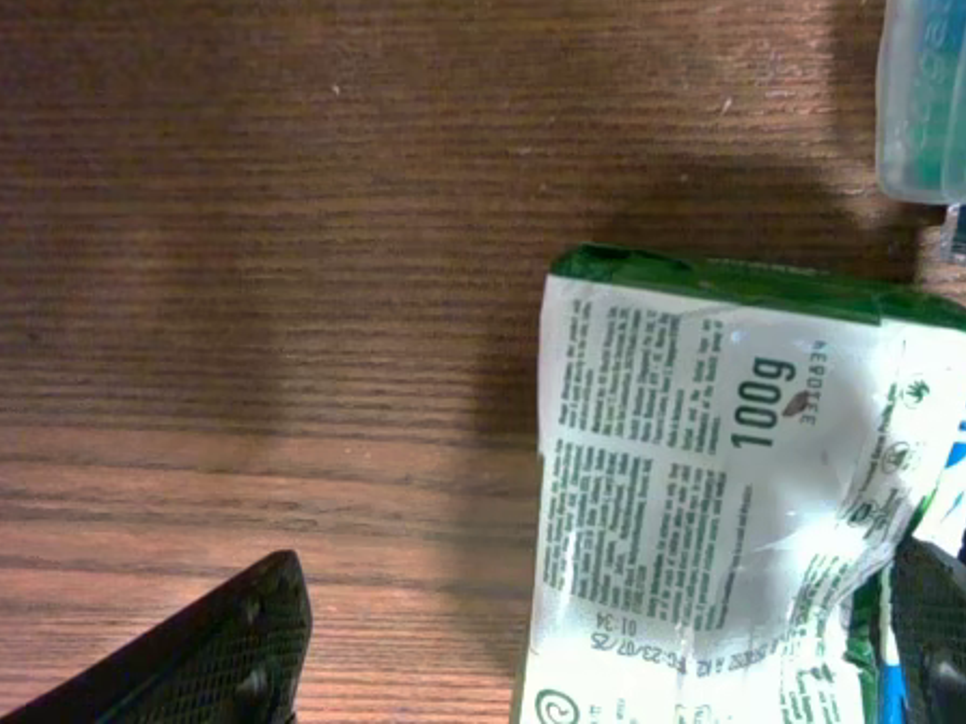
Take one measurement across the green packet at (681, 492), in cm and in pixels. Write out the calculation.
Real size ≈ 4.7 cm
Opposite edges: (545, 483), (915, 510)
Size in pixels = √((915 - 545)² + (510 - 483)²) = 371 px
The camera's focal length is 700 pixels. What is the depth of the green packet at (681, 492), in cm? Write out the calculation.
Depth = focal length · real size / size in pixels = 700 · 4.7 / 371 = 8.9 cm
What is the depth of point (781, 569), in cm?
8.4
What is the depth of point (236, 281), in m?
0.11
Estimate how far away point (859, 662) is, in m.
0.09
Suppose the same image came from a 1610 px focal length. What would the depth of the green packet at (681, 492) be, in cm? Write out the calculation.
Depth = focal length · real size / size in pixels = 1610 · 4.7 / 371 = 20.4 cm
